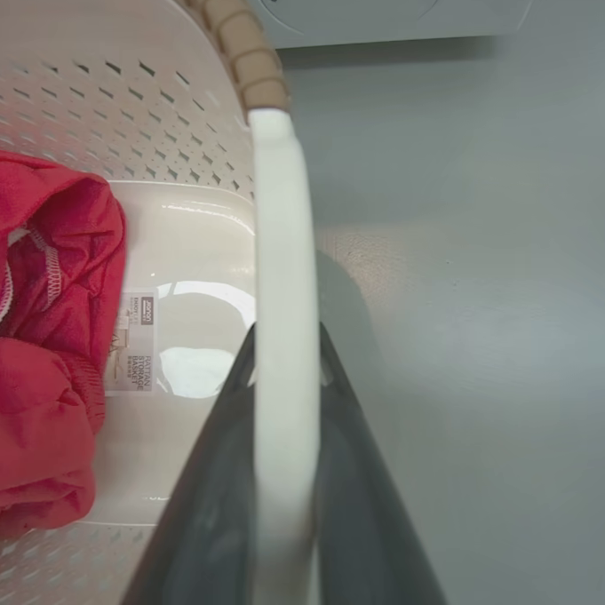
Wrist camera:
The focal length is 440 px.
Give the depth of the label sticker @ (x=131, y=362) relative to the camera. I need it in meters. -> Depth: 0.23 meters.
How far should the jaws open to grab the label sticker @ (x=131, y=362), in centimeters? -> Close to 2 centimeters.
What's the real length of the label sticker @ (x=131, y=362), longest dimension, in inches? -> It's about 2 inches long.
